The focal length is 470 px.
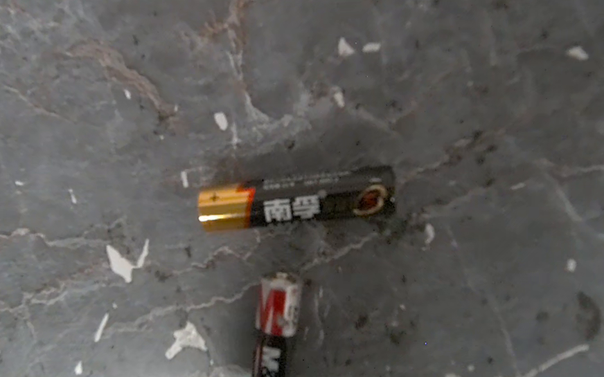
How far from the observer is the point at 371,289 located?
4.33 inches

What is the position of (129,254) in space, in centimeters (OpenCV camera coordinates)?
(-4.4, 1.6, 11.3)

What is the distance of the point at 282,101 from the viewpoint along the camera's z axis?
4.23 inches

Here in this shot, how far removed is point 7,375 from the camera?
118mm

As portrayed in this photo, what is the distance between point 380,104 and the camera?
4.18 inches

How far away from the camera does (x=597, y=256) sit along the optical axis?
0.11m

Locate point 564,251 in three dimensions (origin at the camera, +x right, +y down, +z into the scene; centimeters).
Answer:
(5.7, 1.3, 10.7)

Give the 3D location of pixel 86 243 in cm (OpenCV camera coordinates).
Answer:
(-5.5, 1.3, 11.4)

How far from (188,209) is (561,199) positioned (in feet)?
0.28

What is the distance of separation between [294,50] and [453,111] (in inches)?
1.47

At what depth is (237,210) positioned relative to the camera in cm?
10.0

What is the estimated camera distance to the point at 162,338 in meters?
0.11

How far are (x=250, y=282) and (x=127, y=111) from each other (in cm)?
4.9

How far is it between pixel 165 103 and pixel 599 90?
0.09m

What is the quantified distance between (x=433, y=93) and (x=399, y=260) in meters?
0.04

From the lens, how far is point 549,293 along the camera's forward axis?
108 millimetres

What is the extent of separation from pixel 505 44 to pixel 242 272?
0.07 m

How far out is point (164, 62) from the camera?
10.8 centimetres
